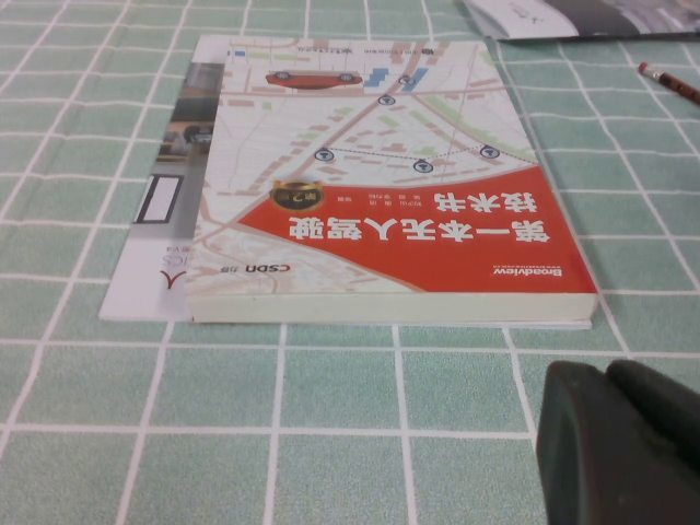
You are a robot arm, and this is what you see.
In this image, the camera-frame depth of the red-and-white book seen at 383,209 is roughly 33.5 cm.
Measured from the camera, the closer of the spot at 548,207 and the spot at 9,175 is the spot at 548,207.
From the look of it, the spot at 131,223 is 35.4 cm from the camera.
